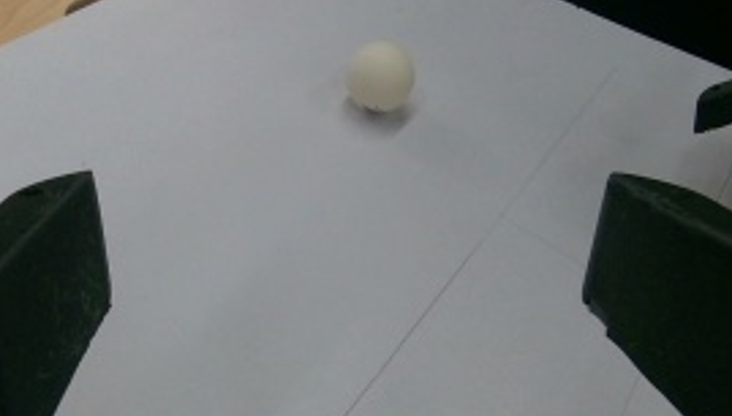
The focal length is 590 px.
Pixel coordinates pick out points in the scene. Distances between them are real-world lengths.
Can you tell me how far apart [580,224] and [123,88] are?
0.270 meters

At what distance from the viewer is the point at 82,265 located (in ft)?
0.284

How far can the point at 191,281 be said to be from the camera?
259mm

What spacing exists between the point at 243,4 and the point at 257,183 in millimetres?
177

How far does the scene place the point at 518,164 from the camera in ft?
1.173

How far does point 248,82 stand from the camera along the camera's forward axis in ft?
1.190

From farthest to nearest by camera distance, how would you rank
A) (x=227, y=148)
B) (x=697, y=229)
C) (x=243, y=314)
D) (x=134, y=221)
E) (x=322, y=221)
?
(x=227, y=148) → (x=322, y=221) → (x=134, y=221) → (x=243, y=314) → (x=697, y=229)

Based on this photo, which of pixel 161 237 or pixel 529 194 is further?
pixel 529 194

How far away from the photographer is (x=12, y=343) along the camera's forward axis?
6.7 centimetres

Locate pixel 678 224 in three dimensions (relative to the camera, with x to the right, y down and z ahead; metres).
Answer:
(0.043, 0.002, 0.086)

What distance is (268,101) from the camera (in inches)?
13.94

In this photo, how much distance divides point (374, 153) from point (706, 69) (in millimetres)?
283

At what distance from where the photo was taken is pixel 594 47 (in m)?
0.463

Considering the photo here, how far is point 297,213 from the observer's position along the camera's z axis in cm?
29.9

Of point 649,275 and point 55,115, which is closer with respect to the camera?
point 649,275

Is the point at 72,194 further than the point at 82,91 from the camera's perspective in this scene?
No

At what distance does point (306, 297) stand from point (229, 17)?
0.761 ft

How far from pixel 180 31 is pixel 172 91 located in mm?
63

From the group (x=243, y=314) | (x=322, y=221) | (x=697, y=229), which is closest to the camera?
(x=697, y=229)

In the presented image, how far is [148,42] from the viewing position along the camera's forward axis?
0.373m

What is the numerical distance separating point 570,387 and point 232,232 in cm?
16.9

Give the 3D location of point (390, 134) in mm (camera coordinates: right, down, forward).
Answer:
(13, -43, 354)

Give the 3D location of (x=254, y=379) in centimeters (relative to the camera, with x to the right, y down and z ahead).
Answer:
(-4.6, 7.0, 23.3)
